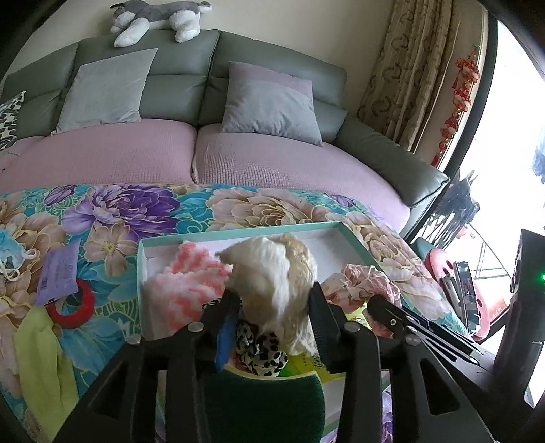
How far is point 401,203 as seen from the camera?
2.288ft

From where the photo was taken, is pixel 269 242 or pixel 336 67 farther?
pixel 336 67

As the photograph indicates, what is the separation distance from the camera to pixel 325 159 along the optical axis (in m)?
0.663

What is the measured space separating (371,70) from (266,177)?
1.516 meters

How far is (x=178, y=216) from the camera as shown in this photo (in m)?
0.279

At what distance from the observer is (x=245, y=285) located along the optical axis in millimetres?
111

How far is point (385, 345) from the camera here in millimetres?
67

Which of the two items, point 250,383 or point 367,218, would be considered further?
point 367,218

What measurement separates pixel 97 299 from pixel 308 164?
58.3 centimetres

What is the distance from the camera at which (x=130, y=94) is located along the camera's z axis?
50.8 centimetres

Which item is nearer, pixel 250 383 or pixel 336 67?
pixel 250 383

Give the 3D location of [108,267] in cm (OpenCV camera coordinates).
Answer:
(-18.7, 3.7, 18.5)

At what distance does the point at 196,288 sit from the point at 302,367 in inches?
4.39

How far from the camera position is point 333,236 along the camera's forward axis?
328 millimetres

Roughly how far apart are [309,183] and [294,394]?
462mm

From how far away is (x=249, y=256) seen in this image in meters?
0.114

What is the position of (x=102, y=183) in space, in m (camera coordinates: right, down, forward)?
(-0.319, -0.097, 0.291)
